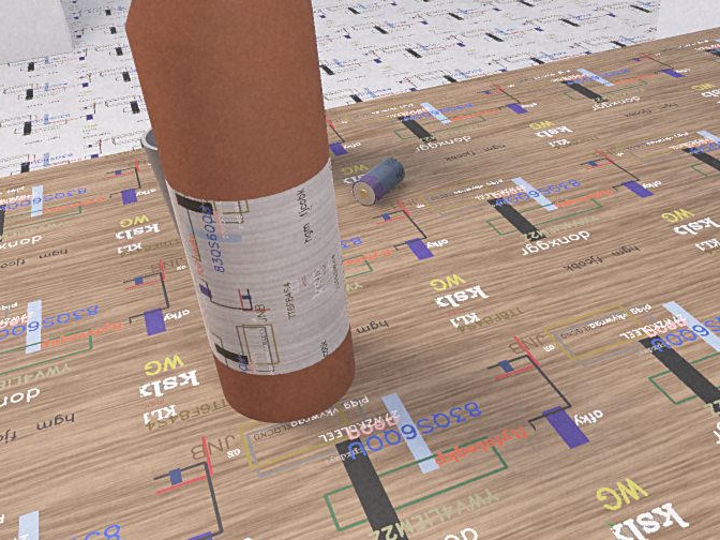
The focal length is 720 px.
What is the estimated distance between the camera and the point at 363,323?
51.3 cm

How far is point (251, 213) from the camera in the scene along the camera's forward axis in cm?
35.7

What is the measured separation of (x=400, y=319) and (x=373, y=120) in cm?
35.9

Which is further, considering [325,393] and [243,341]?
[325,393]

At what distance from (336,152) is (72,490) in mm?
438

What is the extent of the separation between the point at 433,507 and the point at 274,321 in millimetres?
131

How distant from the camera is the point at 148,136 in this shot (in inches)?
21.87

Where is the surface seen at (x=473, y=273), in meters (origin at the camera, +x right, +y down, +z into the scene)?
(0.087, 0.003, 0.551)

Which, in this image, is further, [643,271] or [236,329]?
[643,271]

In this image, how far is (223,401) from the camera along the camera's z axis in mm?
461

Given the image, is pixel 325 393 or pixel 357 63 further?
pixel 357 63

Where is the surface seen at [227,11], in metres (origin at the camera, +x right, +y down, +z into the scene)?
(-0.056, -0.110, 0.308)

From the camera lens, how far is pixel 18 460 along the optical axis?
0.44 m

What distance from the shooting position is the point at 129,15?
0.33 meters

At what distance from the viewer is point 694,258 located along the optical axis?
542 millimetres

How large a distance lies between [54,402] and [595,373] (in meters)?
0.35

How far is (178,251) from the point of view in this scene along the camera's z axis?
0.61m
